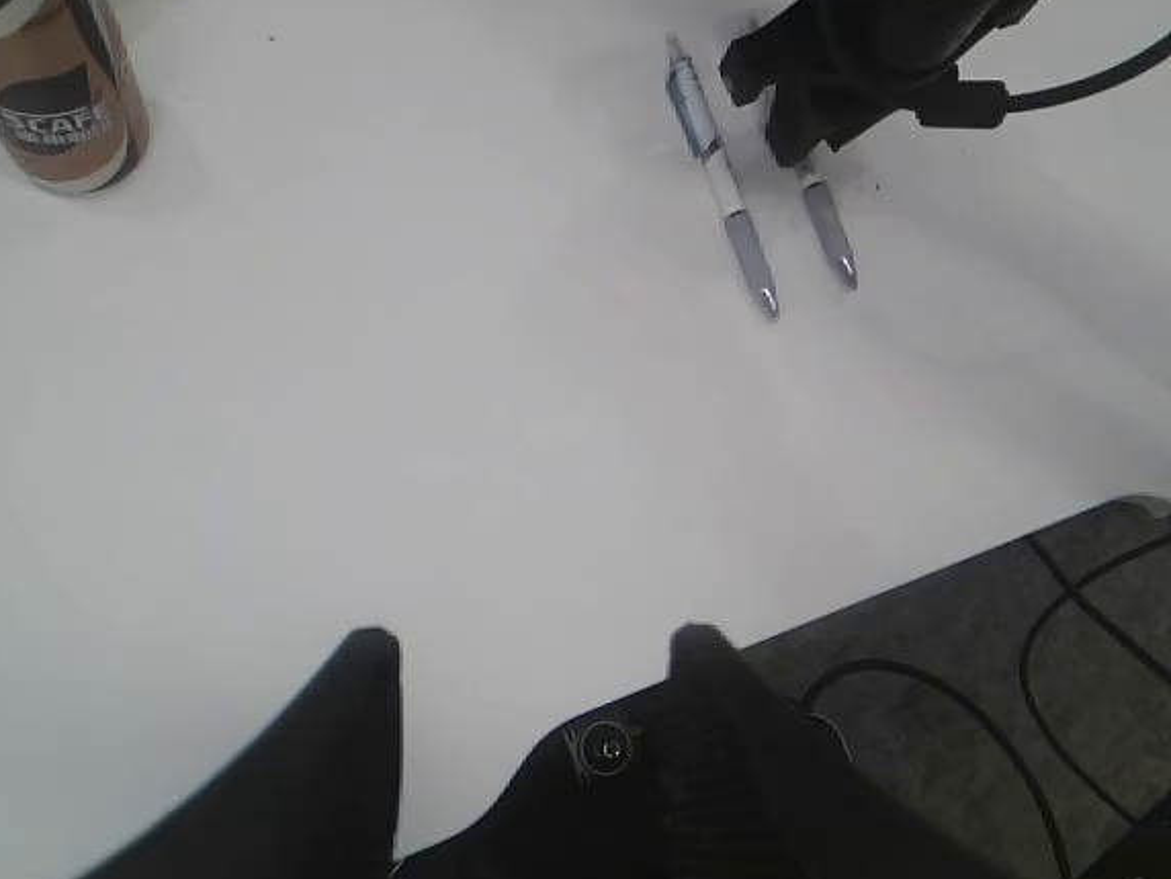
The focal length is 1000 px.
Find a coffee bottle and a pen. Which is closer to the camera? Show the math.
Coffee bottle: at (35, 37), depth ≈ 33.3 cm
Pen: at (686, 97), depth ≈ 48.4 cm
Comparison: 33.3 < 48.4
Closer to the camera: coffee bottle
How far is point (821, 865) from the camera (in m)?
0.07
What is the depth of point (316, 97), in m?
0.46
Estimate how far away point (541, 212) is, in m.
0.46
